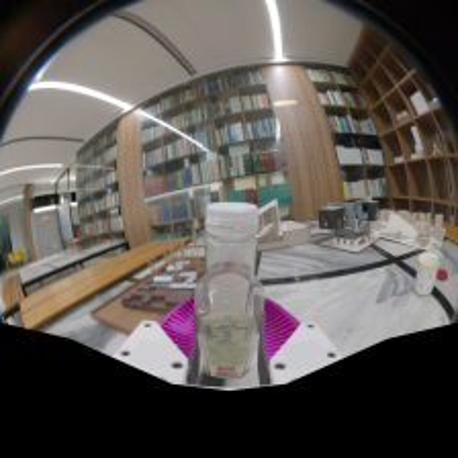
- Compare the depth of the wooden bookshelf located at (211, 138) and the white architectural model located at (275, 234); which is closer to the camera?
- The white architectural model, I think.
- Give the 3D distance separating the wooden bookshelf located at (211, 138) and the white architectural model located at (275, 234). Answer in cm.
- Best guess: 203.4 cm.
